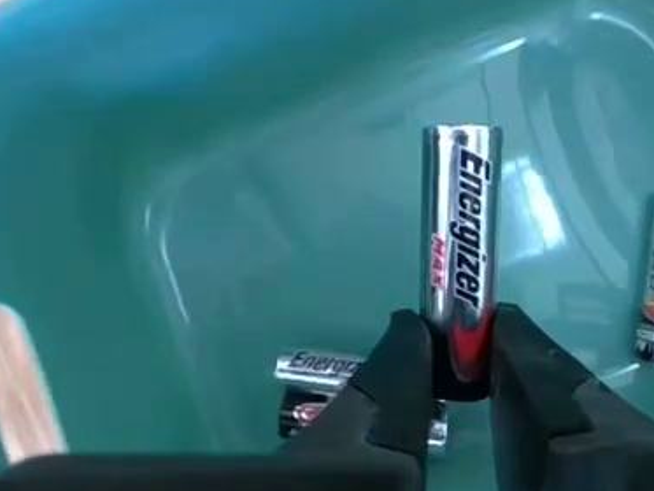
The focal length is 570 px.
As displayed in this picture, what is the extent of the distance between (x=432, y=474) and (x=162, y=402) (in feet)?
0.281

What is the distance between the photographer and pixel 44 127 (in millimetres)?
147

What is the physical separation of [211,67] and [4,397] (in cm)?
14.5

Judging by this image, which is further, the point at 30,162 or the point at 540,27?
the point at 540,27

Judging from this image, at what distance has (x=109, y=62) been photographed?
14.1 centimetres

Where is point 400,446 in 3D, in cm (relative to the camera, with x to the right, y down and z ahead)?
(0.8, 2.1, 6.0)

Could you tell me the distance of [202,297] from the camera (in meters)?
0.197

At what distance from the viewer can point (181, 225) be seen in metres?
0.198

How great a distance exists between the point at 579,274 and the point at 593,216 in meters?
0.018

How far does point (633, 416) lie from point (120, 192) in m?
0.157

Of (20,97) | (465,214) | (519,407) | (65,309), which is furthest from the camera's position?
(65,309)

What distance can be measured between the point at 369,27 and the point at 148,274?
0.347 feet

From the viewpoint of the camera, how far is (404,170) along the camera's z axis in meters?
0.183

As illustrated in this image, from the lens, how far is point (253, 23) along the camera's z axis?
0.469 ft

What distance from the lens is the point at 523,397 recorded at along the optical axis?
7.0 centimetres

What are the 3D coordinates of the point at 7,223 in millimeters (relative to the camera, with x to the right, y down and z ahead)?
(-77, -5, 147)

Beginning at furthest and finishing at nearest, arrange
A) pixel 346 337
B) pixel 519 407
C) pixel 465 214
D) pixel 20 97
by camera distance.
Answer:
pixel 346 337
pixel 20 97
pixel 465 214
pixel 519 407

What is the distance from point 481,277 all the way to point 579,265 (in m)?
0.089

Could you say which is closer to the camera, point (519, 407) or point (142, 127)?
point (519, 407)

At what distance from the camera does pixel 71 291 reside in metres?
0.164

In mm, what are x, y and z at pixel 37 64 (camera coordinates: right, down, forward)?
(-64, -40, 133)

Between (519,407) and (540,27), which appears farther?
(540,27)

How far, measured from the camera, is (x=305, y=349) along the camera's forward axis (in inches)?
7.36
